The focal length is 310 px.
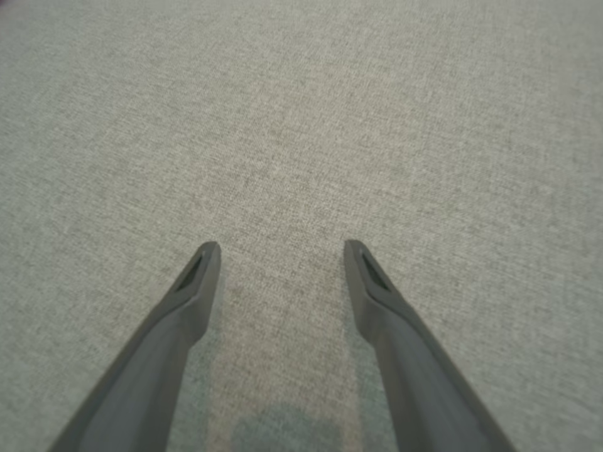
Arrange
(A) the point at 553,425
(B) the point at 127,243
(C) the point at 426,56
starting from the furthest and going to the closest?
(C) the point at 426,56
(B) the point at 127,243
(A) the point at 553,425

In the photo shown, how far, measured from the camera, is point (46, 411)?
9.6cm

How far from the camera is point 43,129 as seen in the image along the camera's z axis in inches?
5.57

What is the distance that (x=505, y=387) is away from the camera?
3.93 inches

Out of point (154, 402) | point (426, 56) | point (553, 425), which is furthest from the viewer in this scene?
point (426, 56)

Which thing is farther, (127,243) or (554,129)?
(554,129)

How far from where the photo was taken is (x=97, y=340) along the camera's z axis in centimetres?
10.3

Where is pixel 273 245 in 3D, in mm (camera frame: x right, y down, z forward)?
(-11, 7, 117)

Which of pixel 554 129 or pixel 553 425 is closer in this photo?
pixel 553 425

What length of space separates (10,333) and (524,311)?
0.184 m

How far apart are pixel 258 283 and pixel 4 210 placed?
0.398 ft

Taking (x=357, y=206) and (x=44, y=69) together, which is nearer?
(x=357, y=206)

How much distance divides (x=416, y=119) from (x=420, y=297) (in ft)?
0.267

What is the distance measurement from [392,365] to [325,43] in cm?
16.6

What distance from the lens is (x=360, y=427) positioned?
3.73 inches

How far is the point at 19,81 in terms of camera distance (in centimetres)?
15.7

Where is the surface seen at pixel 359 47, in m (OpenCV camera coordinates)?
(0.031, -0.097, 0.171)

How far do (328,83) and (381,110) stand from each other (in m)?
0.031

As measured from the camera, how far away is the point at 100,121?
0.469 feet

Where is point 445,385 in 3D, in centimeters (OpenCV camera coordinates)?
(2.8, 3.1, 6.4)

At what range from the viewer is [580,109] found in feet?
0.507

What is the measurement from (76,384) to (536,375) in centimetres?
15.0

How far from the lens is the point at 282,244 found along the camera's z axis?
117mm
